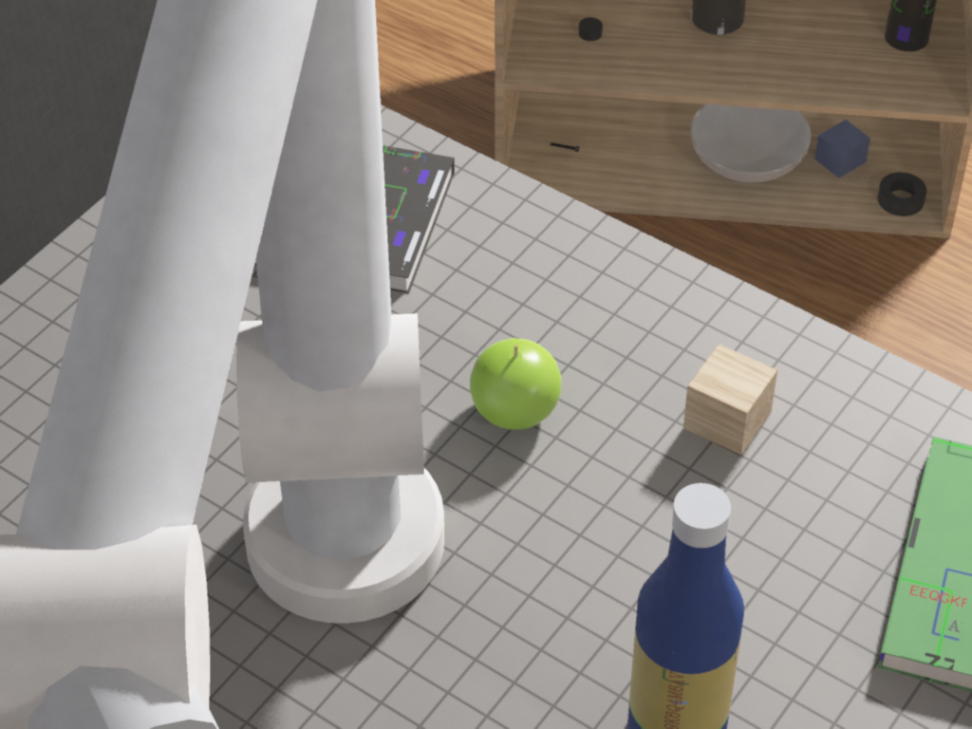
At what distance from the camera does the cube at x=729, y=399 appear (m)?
about 1.43 m

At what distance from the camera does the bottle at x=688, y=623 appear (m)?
about 1.18 m

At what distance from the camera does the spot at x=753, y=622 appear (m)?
about 1.37 m

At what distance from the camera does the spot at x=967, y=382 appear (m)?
about 2.43 m

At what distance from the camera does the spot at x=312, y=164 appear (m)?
about 1.17 m

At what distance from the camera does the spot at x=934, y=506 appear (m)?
about 1.40 m

